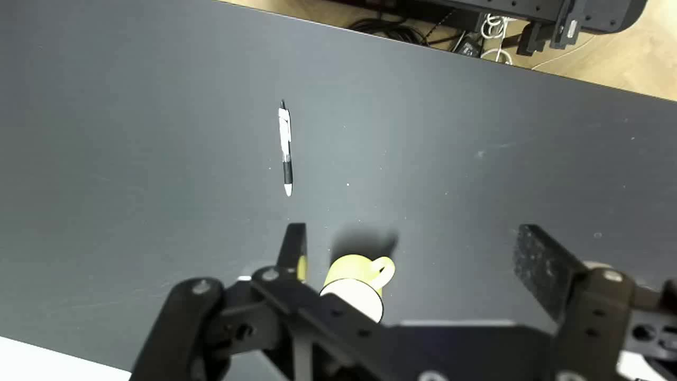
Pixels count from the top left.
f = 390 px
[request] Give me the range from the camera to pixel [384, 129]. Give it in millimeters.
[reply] 548 mm
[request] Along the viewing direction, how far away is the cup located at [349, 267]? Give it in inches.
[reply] 22.9 in
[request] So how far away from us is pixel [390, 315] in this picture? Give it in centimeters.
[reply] 65.0 cm
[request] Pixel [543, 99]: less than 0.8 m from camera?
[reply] Yes
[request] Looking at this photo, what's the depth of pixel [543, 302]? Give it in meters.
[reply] 0.137 m
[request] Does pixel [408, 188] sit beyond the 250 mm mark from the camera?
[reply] Yes
